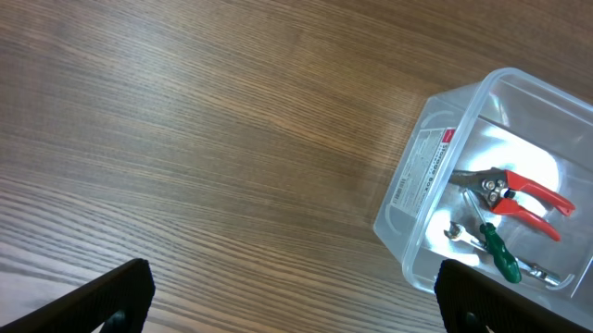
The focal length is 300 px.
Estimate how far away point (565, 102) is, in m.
0.238
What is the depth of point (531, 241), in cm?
36.2
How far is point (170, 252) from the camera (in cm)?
30.5
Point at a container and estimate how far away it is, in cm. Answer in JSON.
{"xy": [505, 123], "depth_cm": 33.6}
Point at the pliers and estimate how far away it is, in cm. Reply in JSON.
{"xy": [495, 183], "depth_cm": 33.1}
